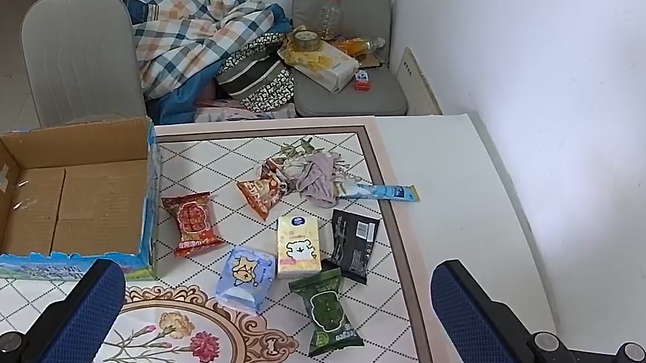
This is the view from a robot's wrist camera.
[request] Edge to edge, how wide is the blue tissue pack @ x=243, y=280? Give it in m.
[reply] 0.078
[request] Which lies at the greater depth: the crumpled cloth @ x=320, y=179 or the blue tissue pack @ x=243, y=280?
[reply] crumpled cloth
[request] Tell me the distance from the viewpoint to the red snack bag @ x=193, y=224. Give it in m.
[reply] 0.560
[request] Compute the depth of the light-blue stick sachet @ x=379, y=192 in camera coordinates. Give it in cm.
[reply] 62.4
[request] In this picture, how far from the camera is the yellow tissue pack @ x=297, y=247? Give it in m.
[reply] 0.527
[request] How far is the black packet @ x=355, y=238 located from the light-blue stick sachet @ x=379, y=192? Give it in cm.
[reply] 10.2
